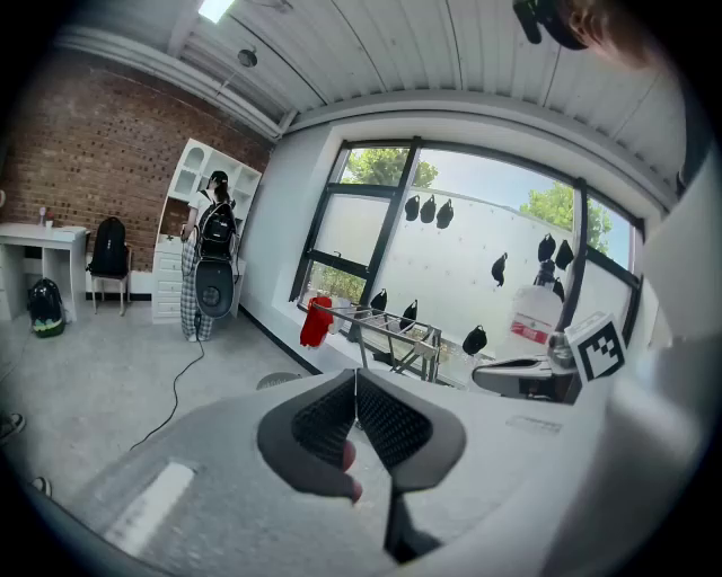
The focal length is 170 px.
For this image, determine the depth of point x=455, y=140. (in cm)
119.9 cm
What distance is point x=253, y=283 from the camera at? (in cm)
198.4 cm
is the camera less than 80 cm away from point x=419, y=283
no
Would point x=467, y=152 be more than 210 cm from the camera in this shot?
no
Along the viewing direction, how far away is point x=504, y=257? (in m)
1.116 m
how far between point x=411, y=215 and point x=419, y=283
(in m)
0.625 m
